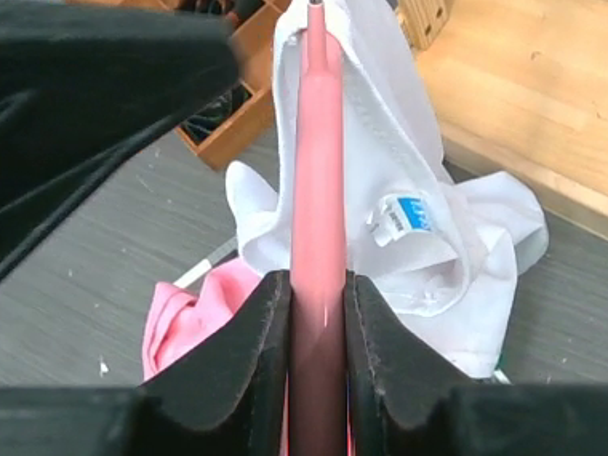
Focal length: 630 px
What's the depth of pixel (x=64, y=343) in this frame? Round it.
About 68 cm
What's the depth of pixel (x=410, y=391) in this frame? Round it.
About 8 cm
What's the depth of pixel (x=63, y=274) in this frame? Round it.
About 72 cm
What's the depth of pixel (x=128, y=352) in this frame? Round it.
About 65 cm
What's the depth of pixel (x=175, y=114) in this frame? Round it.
About 12 cm
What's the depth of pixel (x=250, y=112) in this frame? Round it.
About 66 cm
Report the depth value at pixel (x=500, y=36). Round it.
About 63 cm
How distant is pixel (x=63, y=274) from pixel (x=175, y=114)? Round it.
About 65 cm
